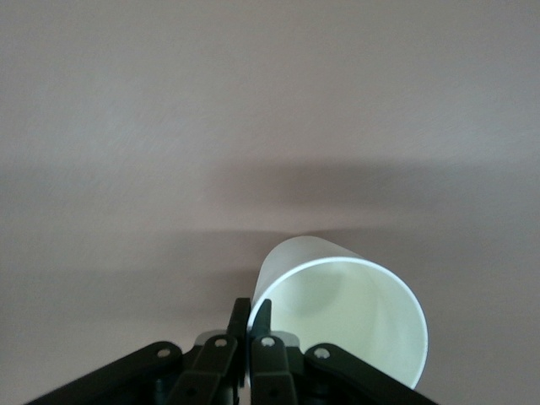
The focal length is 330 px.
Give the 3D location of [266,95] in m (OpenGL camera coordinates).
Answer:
(-0.004, 0.071, -0.211)

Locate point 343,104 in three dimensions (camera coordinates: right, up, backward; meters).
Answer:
(0.047, 0.067, -0.214)

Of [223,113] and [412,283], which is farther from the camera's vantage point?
[412,283]

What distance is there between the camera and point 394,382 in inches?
3.79

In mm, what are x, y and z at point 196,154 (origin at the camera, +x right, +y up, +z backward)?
(-50, 34, -214)

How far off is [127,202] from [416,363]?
0.19 meters

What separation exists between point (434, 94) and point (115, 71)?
0.680 ft

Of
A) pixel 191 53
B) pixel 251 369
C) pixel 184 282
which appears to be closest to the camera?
pixel 251 369

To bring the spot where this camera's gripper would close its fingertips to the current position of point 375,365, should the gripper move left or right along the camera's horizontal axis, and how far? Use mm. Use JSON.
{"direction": "right", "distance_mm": 62}

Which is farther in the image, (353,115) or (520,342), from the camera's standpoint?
(520,342)

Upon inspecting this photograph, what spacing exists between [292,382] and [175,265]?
0.499 ft

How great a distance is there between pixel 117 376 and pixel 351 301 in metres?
0.14

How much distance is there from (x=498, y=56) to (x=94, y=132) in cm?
26.9

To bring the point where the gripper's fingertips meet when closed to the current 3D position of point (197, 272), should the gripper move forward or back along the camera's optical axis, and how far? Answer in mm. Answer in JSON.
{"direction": "forward", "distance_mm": 61}

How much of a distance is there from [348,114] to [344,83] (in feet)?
0.07

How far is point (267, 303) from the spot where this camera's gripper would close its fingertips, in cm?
2.1

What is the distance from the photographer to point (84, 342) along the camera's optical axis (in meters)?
0.23

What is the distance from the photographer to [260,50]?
0.21m

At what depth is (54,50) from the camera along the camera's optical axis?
200mm

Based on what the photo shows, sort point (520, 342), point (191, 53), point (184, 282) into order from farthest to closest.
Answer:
1. point (520, 342)
2. point (184, 282)
3. point (191, 53)

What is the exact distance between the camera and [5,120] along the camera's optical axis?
0.671 ft

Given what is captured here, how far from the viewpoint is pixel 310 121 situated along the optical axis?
215 millimetres

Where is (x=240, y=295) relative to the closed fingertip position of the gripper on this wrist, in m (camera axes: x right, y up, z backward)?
(-0.012, 0.000, -0.065)

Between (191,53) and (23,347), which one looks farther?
(23,347)

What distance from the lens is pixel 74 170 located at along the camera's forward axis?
211 millimetres

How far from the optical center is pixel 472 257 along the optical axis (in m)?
0.23

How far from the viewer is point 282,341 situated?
12.0cm
